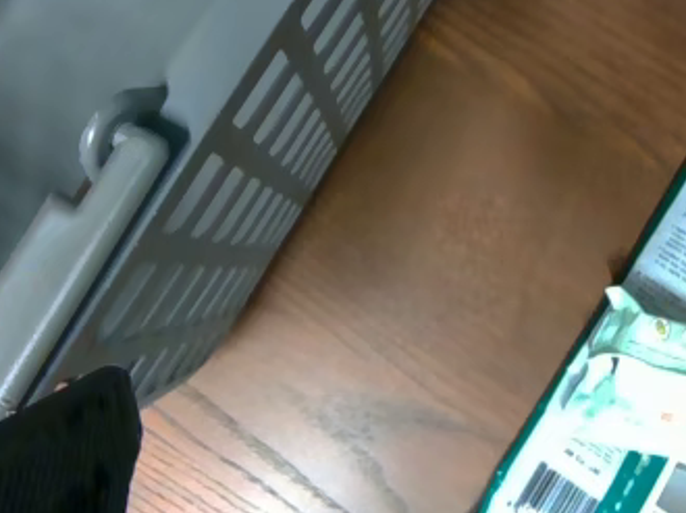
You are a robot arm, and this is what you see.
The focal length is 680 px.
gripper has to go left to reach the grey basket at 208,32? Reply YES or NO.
YES
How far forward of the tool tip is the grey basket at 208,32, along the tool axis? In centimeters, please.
6.8 cm
